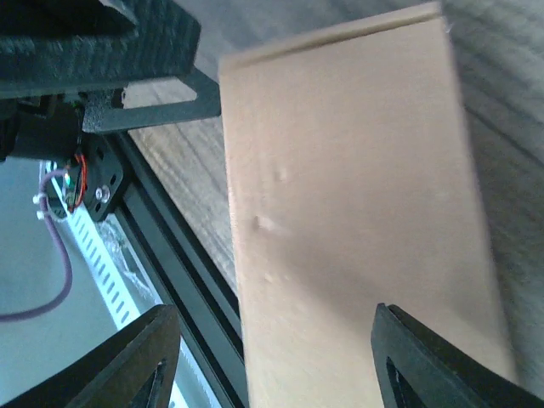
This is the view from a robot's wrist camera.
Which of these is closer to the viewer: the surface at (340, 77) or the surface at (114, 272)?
The surface at (340, 77)
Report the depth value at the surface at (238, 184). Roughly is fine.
Roughly 16 cm
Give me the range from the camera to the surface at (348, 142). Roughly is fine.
Roughly 14 cm
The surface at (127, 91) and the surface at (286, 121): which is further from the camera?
The surface at (127, 91)
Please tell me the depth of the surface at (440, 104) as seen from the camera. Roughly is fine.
Roughly 13 cm
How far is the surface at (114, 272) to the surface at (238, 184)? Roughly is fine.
Roughly 22 cm
